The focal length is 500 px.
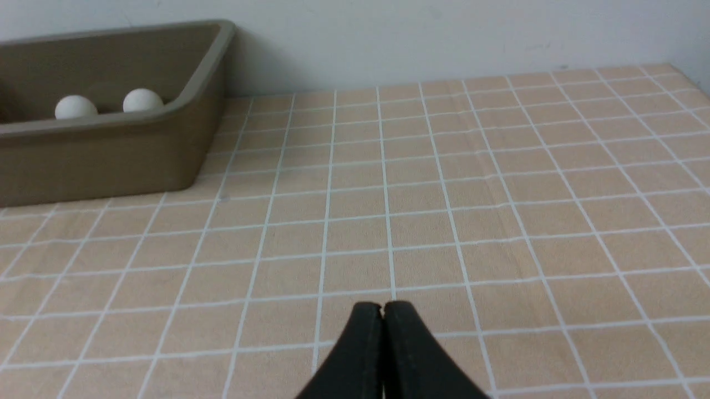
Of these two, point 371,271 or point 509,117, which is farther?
point 509,117

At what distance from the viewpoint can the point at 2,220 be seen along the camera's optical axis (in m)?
0.43

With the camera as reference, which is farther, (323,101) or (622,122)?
(323,101)

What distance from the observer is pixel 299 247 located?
0.37m

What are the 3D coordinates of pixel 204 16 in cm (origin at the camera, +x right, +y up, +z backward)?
(-17.2, 20.5, -54.0)

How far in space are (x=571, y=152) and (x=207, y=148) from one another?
33.3 cm

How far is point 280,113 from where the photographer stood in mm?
546

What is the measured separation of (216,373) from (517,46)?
0.45 meters

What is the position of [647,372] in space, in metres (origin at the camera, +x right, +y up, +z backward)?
(0.148, -0.086, -0.265)

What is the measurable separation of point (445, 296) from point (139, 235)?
244 millimetres

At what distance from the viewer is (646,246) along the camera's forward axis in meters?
0.34

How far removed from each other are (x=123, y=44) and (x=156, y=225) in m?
0.24

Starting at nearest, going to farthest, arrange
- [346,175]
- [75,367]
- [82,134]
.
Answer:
[75,367] → [82,134] → [346,175]

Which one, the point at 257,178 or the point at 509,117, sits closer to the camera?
the point at 257,178

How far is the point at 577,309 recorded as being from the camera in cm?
30.1

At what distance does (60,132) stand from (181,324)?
0.17m

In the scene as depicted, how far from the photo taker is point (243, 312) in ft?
1.06

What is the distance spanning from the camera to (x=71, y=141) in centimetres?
38.5

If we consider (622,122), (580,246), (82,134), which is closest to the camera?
(580,246)

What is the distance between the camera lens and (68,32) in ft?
1.81

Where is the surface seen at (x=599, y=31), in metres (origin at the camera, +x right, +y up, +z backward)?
(0.249, 0.189, -0.539)

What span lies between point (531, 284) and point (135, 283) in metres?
0.27

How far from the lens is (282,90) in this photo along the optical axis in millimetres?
591
